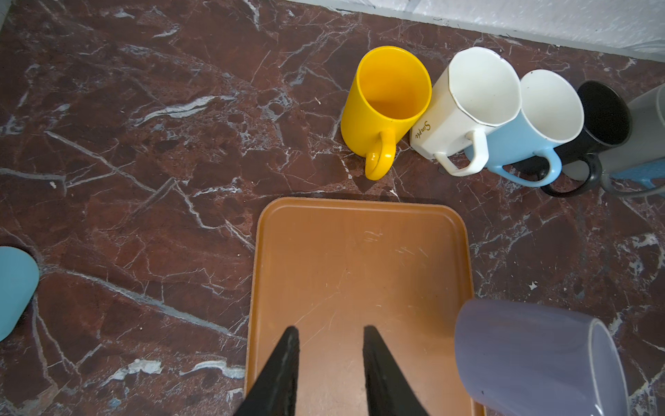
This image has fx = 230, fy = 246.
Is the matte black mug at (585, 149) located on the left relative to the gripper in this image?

Nope

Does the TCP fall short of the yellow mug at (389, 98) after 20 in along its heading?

Nope

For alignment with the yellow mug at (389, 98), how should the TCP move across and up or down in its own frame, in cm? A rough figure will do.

right 8 / up 7

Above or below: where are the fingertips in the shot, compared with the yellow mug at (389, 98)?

Below

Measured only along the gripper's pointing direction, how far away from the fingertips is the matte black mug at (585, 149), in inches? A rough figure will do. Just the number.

8

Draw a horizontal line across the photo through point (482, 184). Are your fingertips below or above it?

Below

